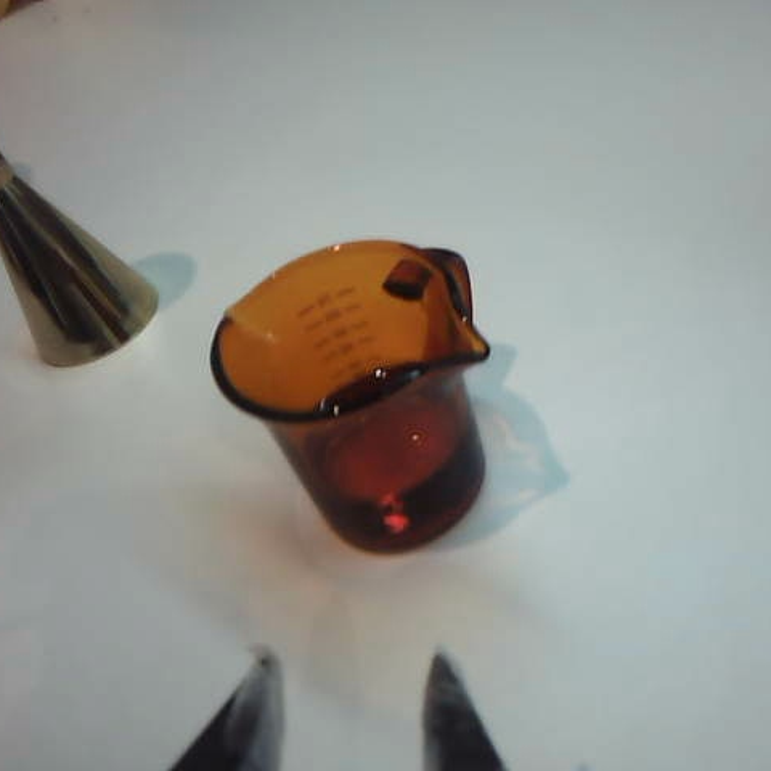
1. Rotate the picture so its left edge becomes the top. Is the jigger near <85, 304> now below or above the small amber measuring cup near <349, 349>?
above
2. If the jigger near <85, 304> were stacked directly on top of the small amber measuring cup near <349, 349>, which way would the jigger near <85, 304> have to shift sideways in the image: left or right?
right
